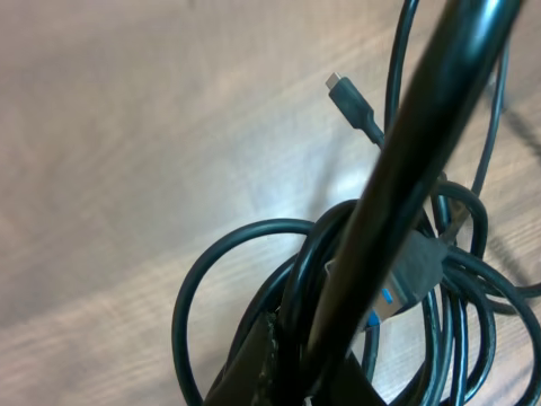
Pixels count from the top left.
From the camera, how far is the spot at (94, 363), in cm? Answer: Approximately 25.4 centimetres.
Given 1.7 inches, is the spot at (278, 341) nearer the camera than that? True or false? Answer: False.
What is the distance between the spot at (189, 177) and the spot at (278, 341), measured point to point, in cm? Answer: Approximately 21.6 centimetres.
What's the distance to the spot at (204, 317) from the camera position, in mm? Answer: Approximately 257 millimetres.
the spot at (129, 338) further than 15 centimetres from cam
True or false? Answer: True.
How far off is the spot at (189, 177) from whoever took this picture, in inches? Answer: Approximately 11.3 inches.
